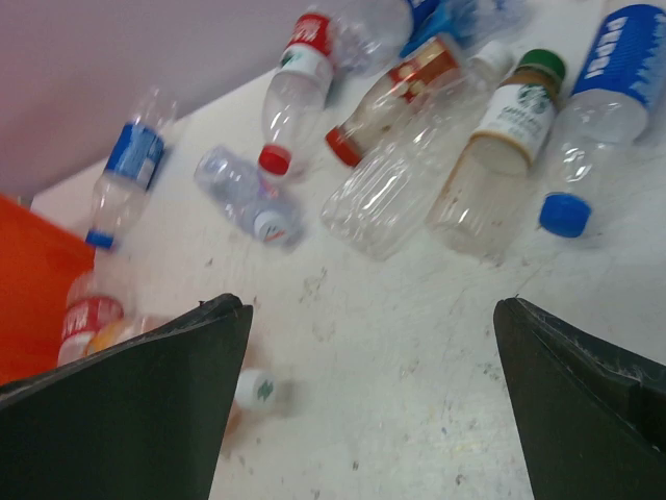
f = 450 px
* **depth of the blue cap near [565, 214]:** 29cm
* **more remote of the green cap near [540, 59] and the red cap near [274, 160]:** the red cap
* **the blue cap near [565, 214] width:** 3cm
